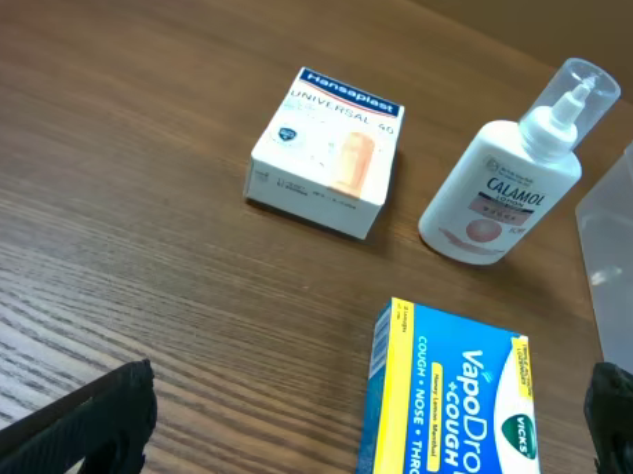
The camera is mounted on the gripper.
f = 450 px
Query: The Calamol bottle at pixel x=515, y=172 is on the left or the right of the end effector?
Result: Right for the Calamol bottle at pixel x=515, y=172.
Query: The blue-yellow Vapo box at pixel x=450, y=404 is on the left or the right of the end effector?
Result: Right for the blue-yellow Vapo box at pixel x=450, y=404.
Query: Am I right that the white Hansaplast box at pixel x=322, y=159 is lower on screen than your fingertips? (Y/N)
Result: N.
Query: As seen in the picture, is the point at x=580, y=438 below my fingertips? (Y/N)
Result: Y.
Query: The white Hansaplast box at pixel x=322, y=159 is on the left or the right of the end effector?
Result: Left for the white Hansaplast box at pixel x=322, y=159.
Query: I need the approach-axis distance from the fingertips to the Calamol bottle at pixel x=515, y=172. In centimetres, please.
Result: Approx. 15.6 centimetres.
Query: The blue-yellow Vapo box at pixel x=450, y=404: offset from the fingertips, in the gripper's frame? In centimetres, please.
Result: Measured from the fingertips in the gripper's own frame, the blue-yellow Vapo box at pixel x=450, y=404 lies 3.6 centimetres to the right, 8.9 centimetres down and 7.6 centimetres forward.
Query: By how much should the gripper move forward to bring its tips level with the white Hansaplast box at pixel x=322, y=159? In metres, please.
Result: The white Hansaplast box at pixel x=322, y=159 is 0.183 metres ahead.
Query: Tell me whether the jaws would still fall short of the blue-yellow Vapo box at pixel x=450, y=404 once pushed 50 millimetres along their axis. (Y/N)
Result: Y.
